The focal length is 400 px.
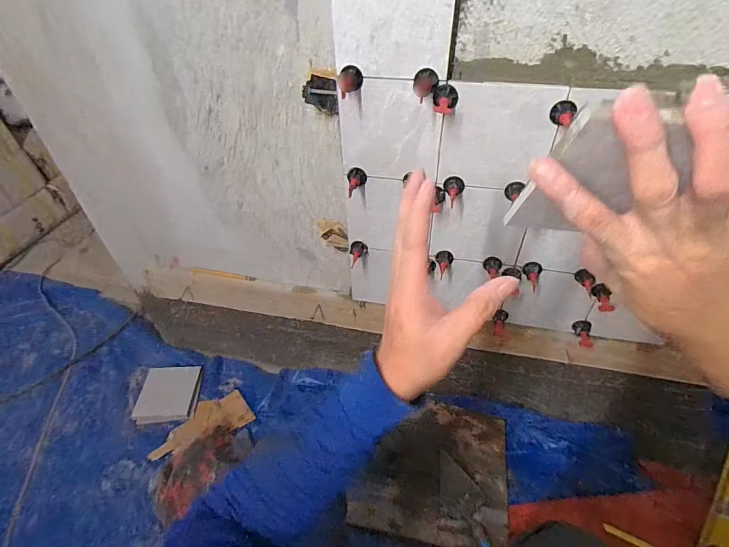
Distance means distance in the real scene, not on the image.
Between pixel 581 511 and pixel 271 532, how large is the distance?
71.6cm

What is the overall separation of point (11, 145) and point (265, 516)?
5.262ft

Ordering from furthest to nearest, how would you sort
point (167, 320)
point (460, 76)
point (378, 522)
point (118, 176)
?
point (167, 320) → point (378, 522) → point (118, 176) → point (460, 76)

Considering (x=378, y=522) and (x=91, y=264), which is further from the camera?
(x=91, y=264)

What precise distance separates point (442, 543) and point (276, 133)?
2.914 ft

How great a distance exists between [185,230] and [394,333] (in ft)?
2.251

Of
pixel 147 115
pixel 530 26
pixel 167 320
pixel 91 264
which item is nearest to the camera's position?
pixel 530 26

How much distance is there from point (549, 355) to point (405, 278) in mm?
660

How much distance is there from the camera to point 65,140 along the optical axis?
29.69 inches

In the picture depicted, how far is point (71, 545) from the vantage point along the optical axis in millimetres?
877

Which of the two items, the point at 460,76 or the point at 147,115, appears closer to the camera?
the point at 460,76

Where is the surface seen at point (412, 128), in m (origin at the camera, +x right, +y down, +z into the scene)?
(0.069, -0.207, 0.567)

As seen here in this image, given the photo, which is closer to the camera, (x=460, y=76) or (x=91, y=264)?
(x=460, y=76)

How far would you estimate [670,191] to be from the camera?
207mm

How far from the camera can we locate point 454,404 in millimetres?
1048

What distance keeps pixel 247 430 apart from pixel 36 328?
875mm

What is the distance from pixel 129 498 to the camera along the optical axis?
94.7 centimetres

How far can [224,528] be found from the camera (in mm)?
952

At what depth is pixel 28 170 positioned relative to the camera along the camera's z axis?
1.536 meters

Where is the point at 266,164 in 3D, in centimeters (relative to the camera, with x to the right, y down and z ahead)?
(-17.2, -19.0, 69.3)

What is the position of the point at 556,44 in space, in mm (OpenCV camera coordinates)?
(232, -276, 478)

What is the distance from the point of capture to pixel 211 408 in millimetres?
1102

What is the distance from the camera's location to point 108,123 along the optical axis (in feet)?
2.354
